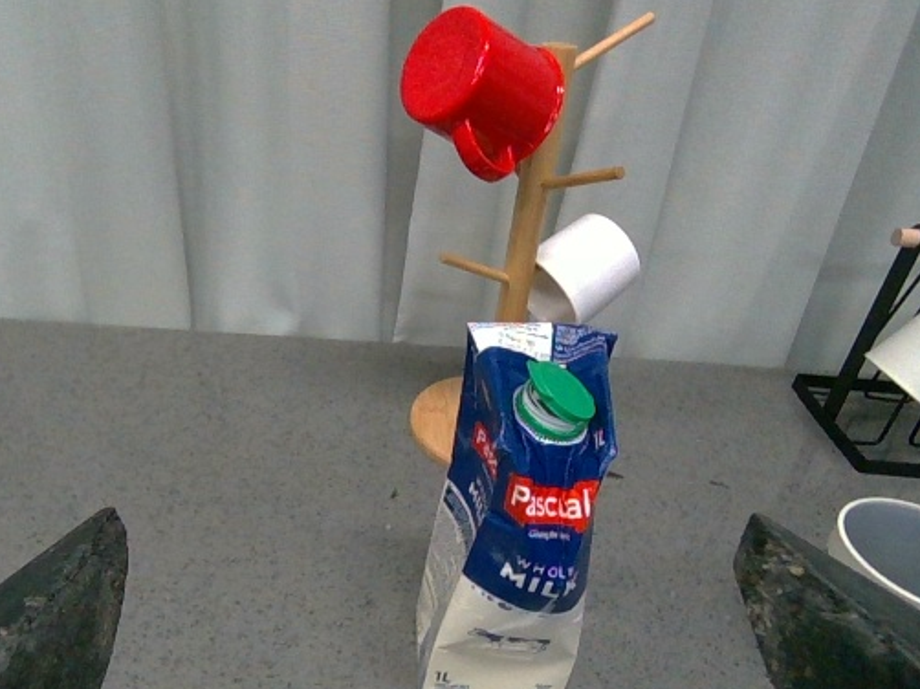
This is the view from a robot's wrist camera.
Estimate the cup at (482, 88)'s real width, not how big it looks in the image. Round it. About 9 centimeters across.
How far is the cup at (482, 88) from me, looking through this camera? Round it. 39 centimeters.
